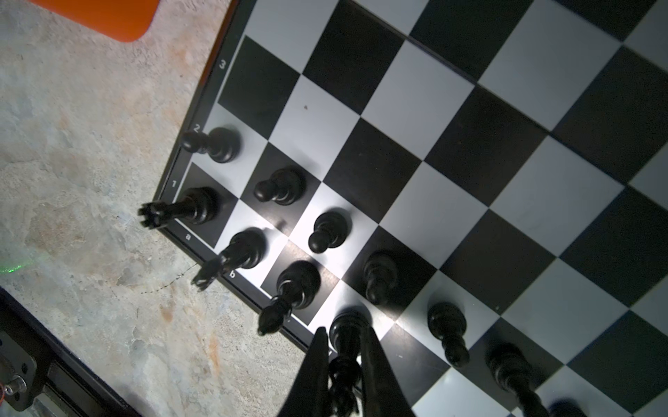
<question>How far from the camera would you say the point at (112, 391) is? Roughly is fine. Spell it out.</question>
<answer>One hundred eighty-nine millimetres</answer>
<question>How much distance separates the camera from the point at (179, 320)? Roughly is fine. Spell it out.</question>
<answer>One hundred sixty-three millimetres</answer>
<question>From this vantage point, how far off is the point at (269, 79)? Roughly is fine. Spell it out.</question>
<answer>One hundred seven millimetres</answer>
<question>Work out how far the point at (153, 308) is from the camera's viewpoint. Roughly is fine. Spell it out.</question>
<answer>One hundred sixty-six millimetres</answer>
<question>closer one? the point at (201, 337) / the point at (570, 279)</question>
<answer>The point at (570, 279)</answer>
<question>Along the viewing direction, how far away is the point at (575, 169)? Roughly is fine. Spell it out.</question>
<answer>Eighty-seven millimetres</answer>
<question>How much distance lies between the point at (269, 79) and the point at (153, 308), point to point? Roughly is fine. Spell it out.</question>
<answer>One hundred sixty-nine millimetres</answer>
